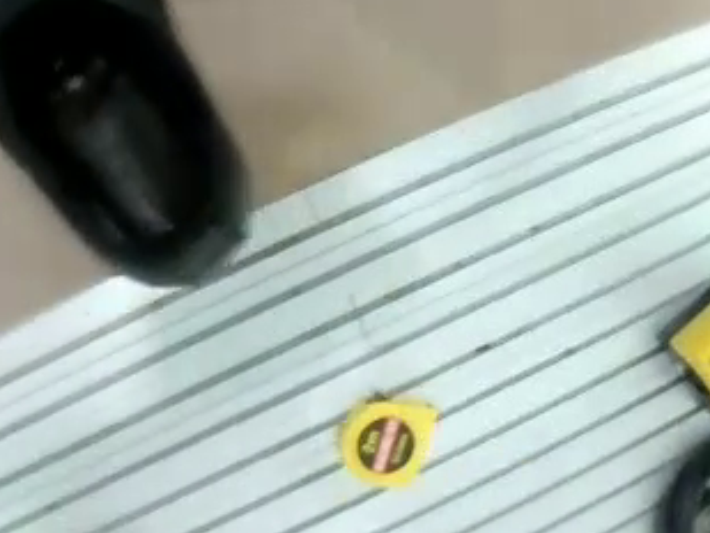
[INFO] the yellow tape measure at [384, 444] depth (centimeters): 53
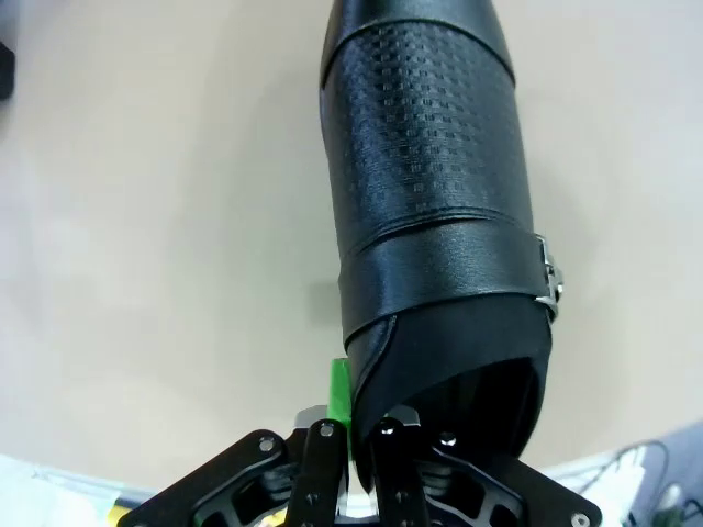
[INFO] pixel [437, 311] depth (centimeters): 9
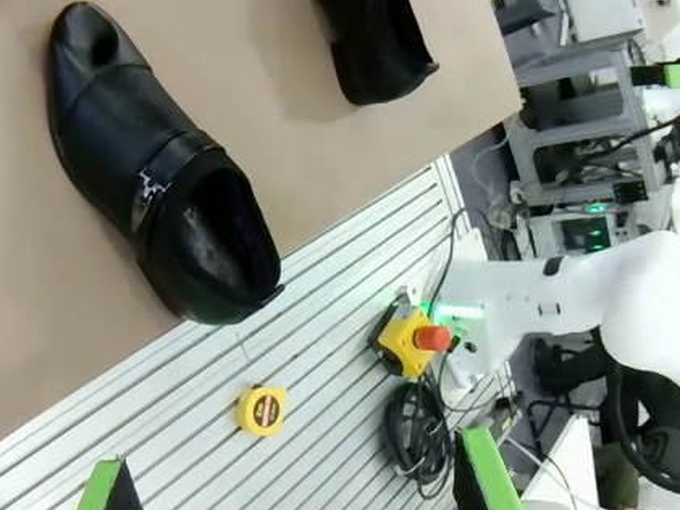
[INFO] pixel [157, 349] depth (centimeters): 60
